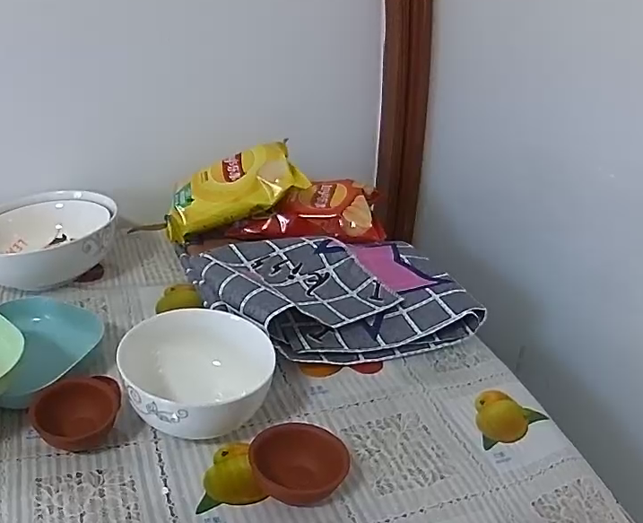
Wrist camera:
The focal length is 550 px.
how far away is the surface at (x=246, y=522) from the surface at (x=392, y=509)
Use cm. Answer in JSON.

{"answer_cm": 10.7}

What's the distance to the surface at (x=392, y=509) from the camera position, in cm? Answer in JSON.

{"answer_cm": 36.8}

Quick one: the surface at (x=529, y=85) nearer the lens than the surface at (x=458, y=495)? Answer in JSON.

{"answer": false}

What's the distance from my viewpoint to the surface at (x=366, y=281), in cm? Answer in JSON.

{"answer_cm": 58.8}

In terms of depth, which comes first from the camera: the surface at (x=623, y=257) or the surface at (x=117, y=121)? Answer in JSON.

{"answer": "surface at (x=623, y=257)"}

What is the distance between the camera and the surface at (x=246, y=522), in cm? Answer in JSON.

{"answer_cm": 33.9}

